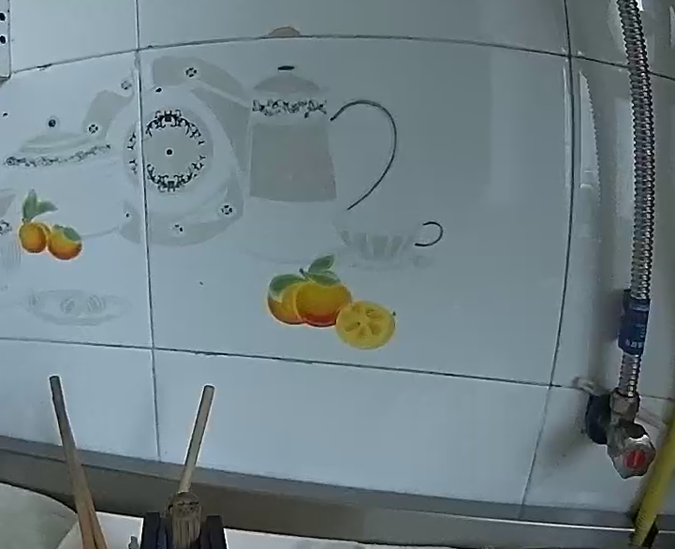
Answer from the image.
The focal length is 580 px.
Q1. How far does pixel x=67, y=24 lie from the point of view of this shot, in centimeters? Reply in plain English.
A1. I'd say 41.7 cm.

Q2. Estimate the distance between the camera and pixel x=380, y=512. (Unit: centimeters) Reply in plain English.
A2. Around 44.6 cm.

Q3. Is the separation between pixel x=586, y=251 and the camera under 30 cm?
A3. No

Q4. Straight-line distance, pixel x=586, y=251 to pixel x=380, y=512, in centimeters? Reply in plain English.
A4. I get 26.5 cm.

Q5. Which has the larger depth value, pixel x=106, y=401 or pixel x=585, y=211? Reply in plain English.
A5. Pixel x=106, y=401 is further away.

Q6. Camera-to-pixel x=378, y=315 range, in centimeters? Reply in plain English.
A6. Approximately 44.2 cm.

Q7. Report the depth value at pixel x=19, y=472. (Unit: centimeters) Reply in plain English.
A7. Somewhere near 47.7 cm.

